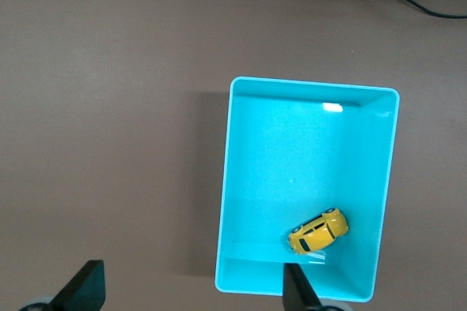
(1) By how much should the gripper move forward to bring its tips level with the yellow beetle car?
Solution: 33.8 cm
(2) lateral offset of the yellow beetle car from the gripper fingers?
Solution: 18.7 cm to the right
(3) Sideways distance, fingertips to the turquoise bin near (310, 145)?
Solution: 18.0 cm to the right
(4) In the wrist camera, up or down from the end effector centerline, how far is the turquoise bin?
Solution: 3.8 cm up
(5) How much more must the gripper move forward for its fingers to be level with the turquoise bin?
Solution: 38.1 cm
